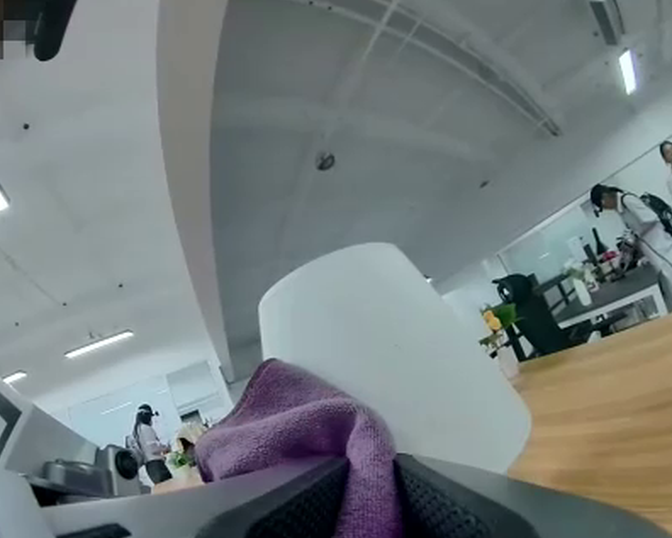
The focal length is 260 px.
[request] Camera distance of the spot at (532,401) in centimeters? Round it.
[reply] 51cm
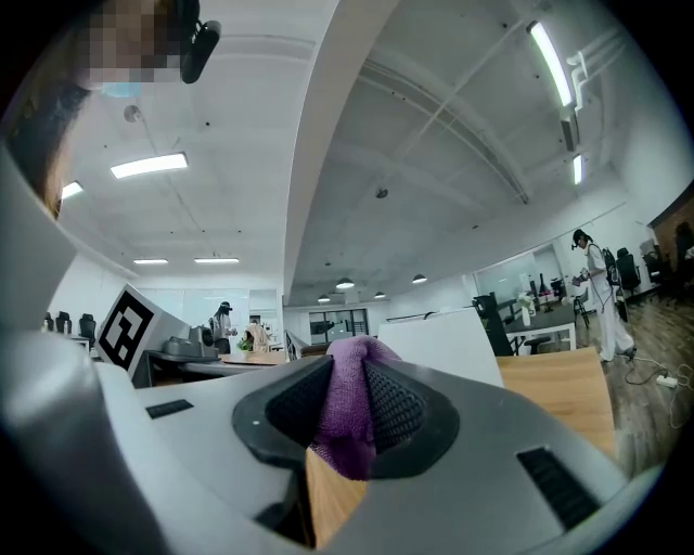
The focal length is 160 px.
[request] Camera distance of the spot at (307,311) in centimeters? Round it.
[reply] 698cm
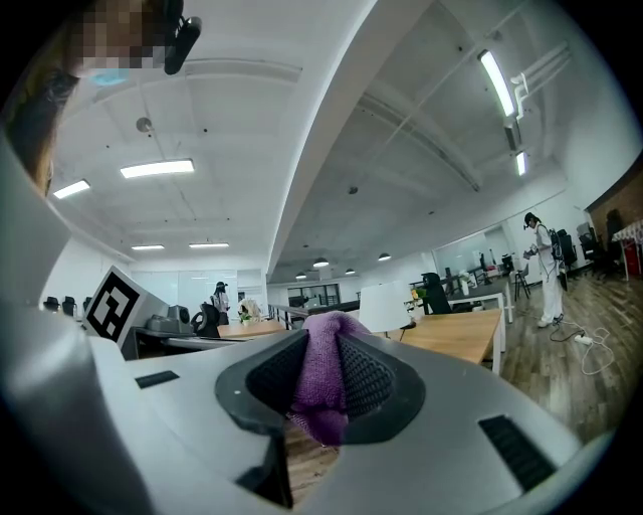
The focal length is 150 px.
[request] Camera distance of the lamp at (384,307) in centimeters? Round it.
[reply] 53cm
